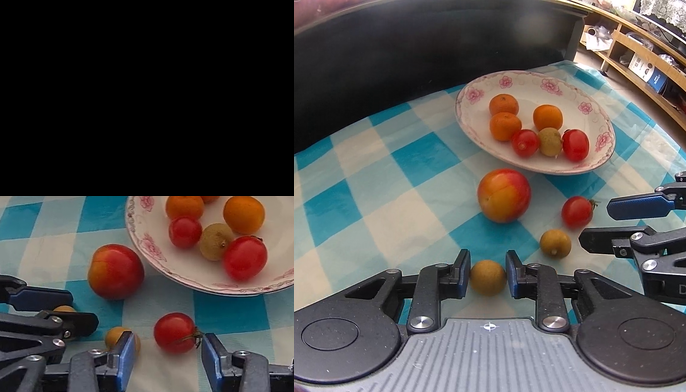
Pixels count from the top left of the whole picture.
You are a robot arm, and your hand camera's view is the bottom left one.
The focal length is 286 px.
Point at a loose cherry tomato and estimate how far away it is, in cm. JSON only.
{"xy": [175, 332], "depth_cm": 18.1}
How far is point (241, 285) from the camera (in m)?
0.20
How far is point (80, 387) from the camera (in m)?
0.07
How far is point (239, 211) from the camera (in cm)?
21.6
